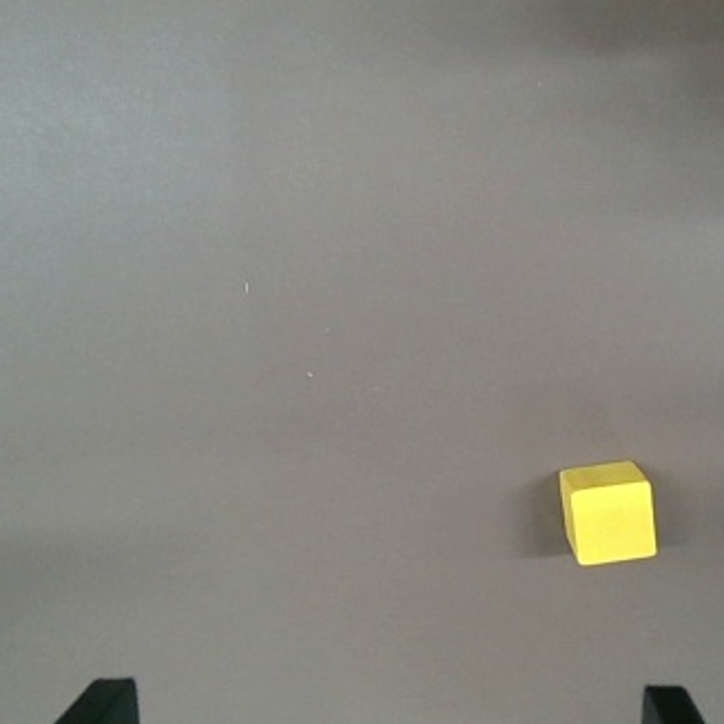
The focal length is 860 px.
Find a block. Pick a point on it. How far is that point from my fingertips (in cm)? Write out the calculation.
Where the fingertips would meet: at (398, 707), depth ≈ 16.4 cm
Block: at (605, 512), depth ≈ 52.3 cm
Forward = object depth - fingertip depth = 52.3 - 16.4 = 35.9 cm
Right of the fingertips ≈ 10.3 cm
Down from the fingertips ≈ 1.2 cm
Total distance = sqrt(forward^2 + right^2 + down^2) = sqrt(35.9^2 + 10.3^2 + 1.2^2) = 37.4 cm
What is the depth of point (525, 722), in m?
0.610
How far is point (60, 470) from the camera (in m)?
0.563
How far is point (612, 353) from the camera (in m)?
0.553
